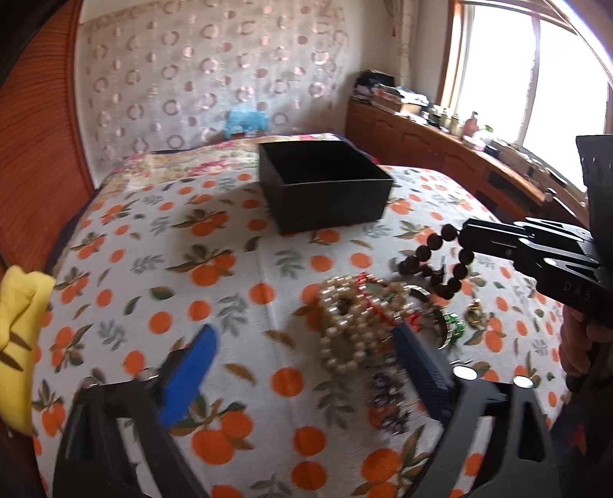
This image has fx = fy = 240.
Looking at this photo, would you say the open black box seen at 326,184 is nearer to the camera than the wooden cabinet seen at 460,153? yep
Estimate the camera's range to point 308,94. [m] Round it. 1.71 metres
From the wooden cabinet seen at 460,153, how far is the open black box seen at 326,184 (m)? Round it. 1.36 metres
